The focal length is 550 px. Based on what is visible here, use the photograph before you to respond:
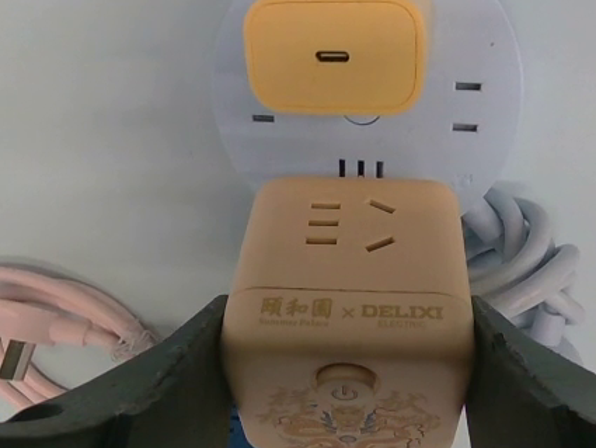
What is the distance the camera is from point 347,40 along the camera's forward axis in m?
0.126

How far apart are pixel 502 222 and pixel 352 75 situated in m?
0.096

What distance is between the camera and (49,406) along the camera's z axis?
82 mm

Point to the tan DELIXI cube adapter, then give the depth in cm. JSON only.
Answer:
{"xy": [348, 277], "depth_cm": 12.6}

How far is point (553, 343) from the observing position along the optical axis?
207mm

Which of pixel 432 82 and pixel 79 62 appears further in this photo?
pixel 79 62

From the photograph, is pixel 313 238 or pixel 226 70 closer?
pixel 313 238

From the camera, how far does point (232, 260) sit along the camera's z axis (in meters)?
0.242

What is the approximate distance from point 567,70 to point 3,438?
0.186 m

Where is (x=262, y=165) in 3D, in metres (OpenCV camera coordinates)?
(-0.012, -0.021, 0.194)

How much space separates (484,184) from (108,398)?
0.136m

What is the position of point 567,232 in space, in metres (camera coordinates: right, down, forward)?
(0.103, 0.003, 0.201)

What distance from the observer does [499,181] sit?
19.8cm

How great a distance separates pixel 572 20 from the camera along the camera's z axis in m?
0.171

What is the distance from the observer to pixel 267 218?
14.1 cm

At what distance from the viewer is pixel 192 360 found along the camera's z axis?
0.105m

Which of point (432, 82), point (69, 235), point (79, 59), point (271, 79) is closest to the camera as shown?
point (271, 79)

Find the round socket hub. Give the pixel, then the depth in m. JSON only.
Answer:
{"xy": [487, 59], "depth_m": 0.165}

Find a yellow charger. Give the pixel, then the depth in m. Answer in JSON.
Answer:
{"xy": [334, 52], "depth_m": 0.129}

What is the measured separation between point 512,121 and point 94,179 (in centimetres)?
16.9
